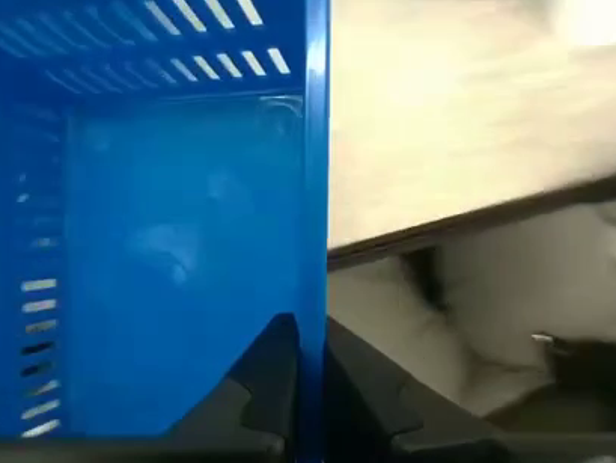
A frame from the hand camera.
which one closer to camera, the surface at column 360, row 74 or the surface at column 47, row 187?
surface at column 47, row 187
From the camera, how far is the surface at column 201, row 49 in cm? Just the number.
14.6
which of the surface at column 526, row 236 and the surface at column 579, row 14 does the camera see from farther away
surface at column 526, row 236
